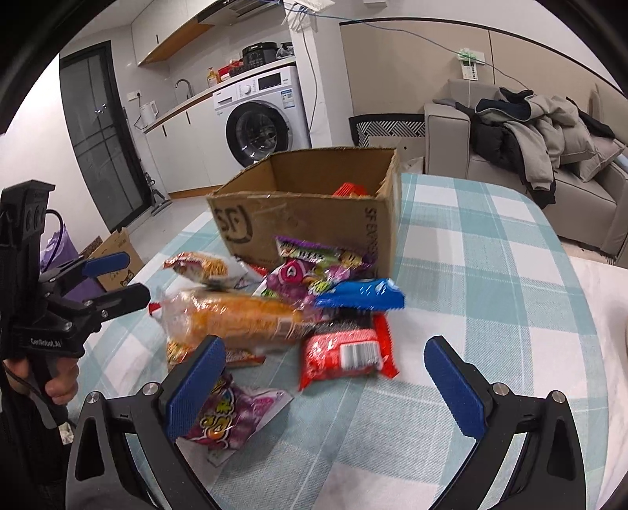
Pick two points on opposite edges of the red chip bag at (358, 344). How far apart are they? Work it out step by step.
Actual span ≈ 6.6 cm
Edge pixels: (303, 352), (391, 340)
Span in the image = sqrt((391 - 303)^2 + (352 - 340)^2) = 89 px
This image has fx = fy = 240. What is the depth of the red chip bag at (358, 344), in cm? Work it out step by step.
Depth = focal length * actual span / span in the image = 240 * 6.6 / 89 = 17.8 cm
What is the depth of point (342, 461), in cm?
12.4
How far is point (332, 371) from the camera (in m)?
0.16
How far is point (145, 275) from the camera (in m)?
0.32
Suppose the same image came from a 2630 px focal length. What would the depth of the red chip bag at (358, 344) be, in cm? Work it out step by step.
Depth = focal length * actual span / span in the image = 2630 * 6.6 / 89 = 195.0 cm
